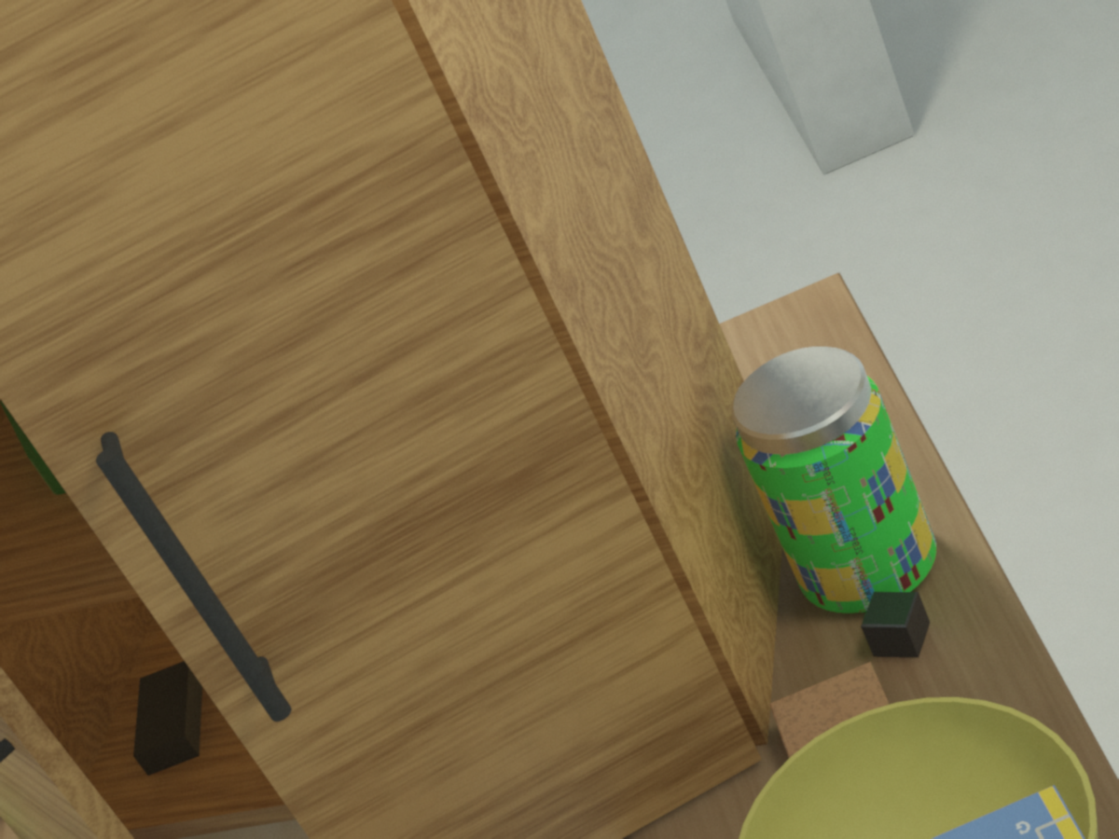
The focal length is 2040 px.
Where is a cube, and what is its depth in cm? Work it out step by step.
Pixel: (895, 625)
Edges: (895, 592), (895, 656)
Span in pixels = 656 − 592 = 64 px
True span ≈ 3.6 cm
Distance = focal length × true span / span in pixels = 2040 × 3.6 / 64 = 114.8 cm
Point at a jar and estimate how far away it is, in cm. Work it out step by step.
Pixel: (833, 477)
Edges: (781, 356), (884, 591)
Span in pixels = √((884 − 781)² + (591 − 356)²) = 257 px
True span ≈ 14.7 cm
Distance = focal length × true span / span in pixels = 2040 × 14.7 / 257 = 116.7 cm
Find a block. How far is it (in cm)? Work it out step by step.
Pixel: (168, 719)
Edges: (136, 716), (200, 719)
Span in pixels = √((200 − 136)² + (719 − 716)²) = 64 px
True span ≈ 4.3 cm
Distance = focal length × true span / span in pixels = 2040 × 4.3 / 64 = 137.1 cm
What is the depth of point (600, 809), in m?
1.101
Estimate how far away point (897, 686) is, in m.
1.129
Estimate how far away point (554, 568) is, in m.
1.015
